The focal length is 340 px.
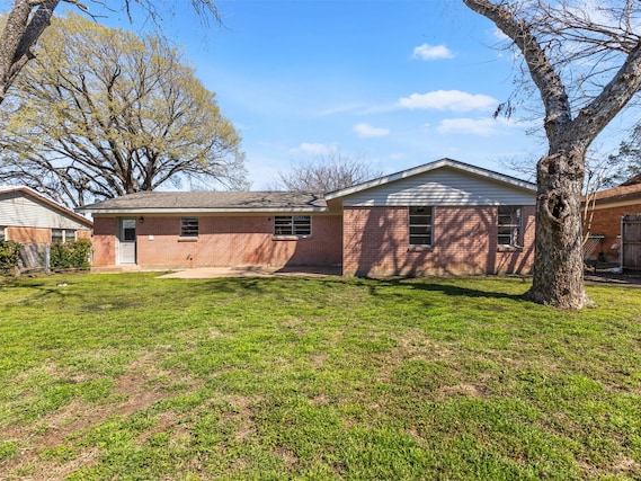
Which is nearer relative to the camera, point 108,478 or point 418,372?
point 108,478

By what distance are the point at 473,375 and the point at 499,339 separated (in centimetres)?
141

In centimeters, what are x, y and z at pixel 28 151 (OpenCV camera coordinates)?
(-1656, -507, 2000)

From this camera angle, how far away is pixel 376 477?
2113mm

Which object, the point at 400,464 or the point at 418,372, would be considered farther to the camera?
the point at 418,372

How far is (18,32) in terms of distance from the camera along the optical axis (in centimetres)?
586

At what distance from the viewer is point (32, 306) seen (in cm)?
751

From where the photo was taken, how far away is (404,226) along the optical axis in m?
11.7

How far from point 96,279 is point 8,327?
6670 mm

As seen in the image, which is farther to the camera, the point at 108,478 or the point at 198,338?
the point at 198,338

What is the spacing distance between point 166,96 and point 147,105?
1449mm

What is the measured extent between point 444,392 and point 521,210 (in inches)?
416

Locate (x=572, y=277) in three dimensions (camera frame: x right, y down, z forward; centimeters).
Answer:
(496, 73, 641)

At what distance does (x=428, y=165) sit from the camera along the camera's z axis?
1120 centimetres

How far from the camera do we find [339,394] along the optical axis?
3.20 metres

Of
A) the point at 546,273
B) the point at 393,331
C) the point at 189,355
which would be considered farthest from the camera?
the point at 546,273

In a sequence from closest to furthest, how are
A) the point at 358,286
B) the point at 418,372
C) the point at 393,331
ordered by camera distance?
the point at 418,372 → the point at 393,331 → the point at 358,286

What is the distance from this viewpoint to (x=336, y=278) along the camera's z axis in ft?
37.0

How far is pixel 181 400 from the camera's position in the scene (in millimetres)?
3184

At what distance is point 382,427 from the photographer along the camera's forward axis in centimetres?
265

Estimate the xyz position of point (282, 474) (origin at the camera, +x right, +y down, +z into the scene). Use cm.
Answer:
(-24, 150, 217)

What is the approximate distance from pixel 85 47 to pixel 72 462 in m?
24.7

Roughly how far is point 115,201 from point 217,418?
16.2 meters
